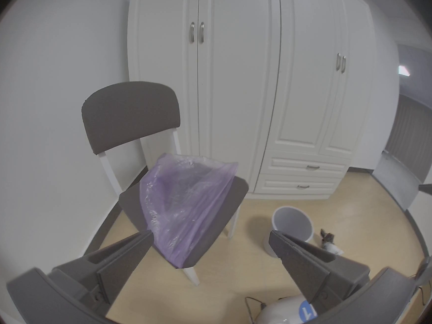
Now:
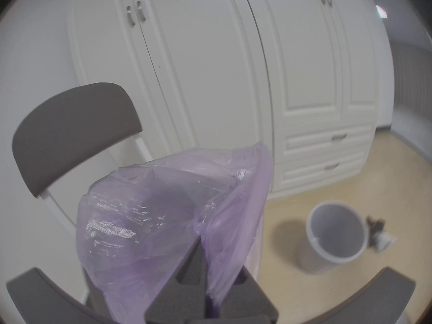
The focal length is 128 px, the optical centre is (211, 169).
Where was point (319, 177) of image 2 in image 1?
[292, 192]
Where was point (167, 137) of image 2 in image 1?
[191, 134]
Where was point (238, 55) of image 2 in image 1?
[257, 94]
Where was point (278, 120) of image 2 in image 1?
[270, 144]
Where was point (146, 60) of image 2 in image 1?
[193, 75]
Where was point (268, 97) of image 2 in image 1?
[268, 127]
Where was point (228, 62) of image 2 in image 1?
[249, 97]
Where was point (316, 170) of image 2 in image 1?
[290, 186]
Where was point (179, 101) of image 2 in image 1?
[208, 113]
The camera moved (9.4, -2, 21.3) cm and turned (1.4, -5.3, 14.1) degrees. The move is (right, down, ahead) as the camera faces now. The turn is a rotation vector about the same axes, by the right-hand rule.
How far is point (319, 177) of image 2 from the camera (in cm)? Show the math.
Same point in image 1: (292, 192)
Lens distortion: too large to triangulate
Estimated depth ~ 63.4 cm
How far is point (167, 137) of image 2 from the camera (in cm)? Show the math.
Same point in image 1: (191, 134)
Lens distortion: small
Without the rotation = (191, 134) rotated by (-1.4, 5.3, -14.1) degrees = (196, 142)
Parallax in x = 196 - 167 = 29 px
Pixels from centre = 196 - 211 = -15 px
Depth = (focal length * move right - pixels from centre * move ahead) / parallax = (128 * 9.4 - (-15) * 21.3) / 29 = (1203.2 - (-319.5)) / 29 = 1522.7 / 29 = 52.5 cm
